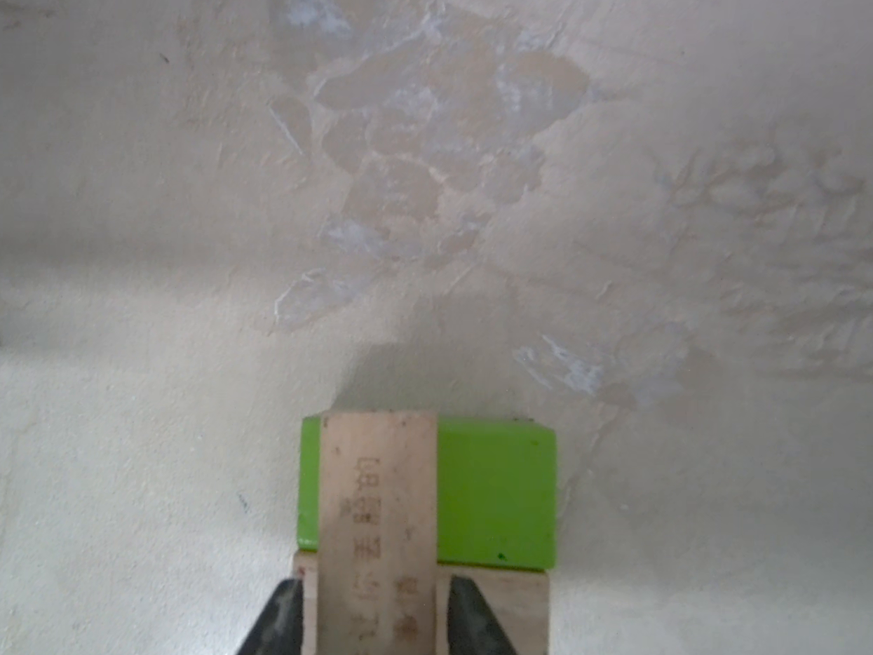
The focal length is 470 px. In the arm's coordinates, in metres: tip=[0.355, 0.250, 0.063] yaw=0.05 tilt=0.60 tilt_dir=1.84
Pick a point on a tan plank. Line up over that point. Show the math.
Tan plank: pixel (378, 555)
Where the gripper would land: (371, 613)
Error right in the image ≈ 0.002 m
Error up in the image ≈ 0.011 m
Image right, in the arm's axes = (cos(yaw), sin(yaw)) = (cos(0.05), sin(0.05)) = (0.999, 0.050)
Image up, in the arm's axes = (-sin(yaw), cos(yaw)) = (-0.050, 0.999)
Move = error right · image right + error up · image up = 0.002 · (0.999, 0.050) + 0.011 · (-0.050, 0.999) = (0.001, 0.011) m
Target = tip + move = (0.355, 0.250) + (0.001, 0.011) = (0.356, 0.261) m
Length of the move = √(0.001² + 0.011²) = 0.011 m
Lined up already (within 0.02 m)? 0.011 < 0.02, so yes
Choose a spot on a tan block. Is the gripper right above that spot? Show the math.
Tan block: pixel (526, 611)
Where the gripper would land: (371, 613)
Error right in the image ≈ 0.033 m
Error up in the image ≈ -0.004 m
Image right, in the arm's axes = (cos(yaw), sin(yaw)) = (cos(0.05), sin(0.05)) = (0.999, 0.050)
Image up, in the arm's axes = (-sin(yaw), cos(yaw)) = (-0.050, 0.999)
Move = error right · image right + error up · image up = 0.033 · (0.999, 0.050) + (-0.004) · (-0.050, 0.999) = (0.033, -0.002) m
Target = tip + move = (0.355, 0.250) + (0.033, -0.002) = (0.388, 0.248) m
Length of the move = √(0.033² + (-0.002)²) = 0.033 m
Lined up (within 0.02 m)? 0.033 ≥ 0.02, so no
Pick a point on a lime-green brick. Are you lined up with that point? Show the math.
Lime-green brick: pixel (498, 491)
Where the gripper would land: (371, 613)
Error right in the image ≈ 0.027 m
Error up in the image ≈ 0.021 m
Image right, in the arm's axes = (cos(yaw), sin(yaw)) = (cos(0.05), sin(0.05)) = (0.999, 0.050)
Image up, in the arm's axes = (-sin(yaw), cos(yaw)) = (-0.050, 0.999)
Move = error right · image right + error up · image up = 0.027 · (0.999, 0.050) + 0.021 · (-0.050, 0.999) = (0.026, 0.022) m
Target = tip + move = (0.355, 0.250) + (0.026, 0.022) = (0.381, 0.272) m
Length of the move = √(0.026² + 0.022²) = 0.034 m
Lined up (within 0.02 m)? 0.034 ≥ 0.02, so no
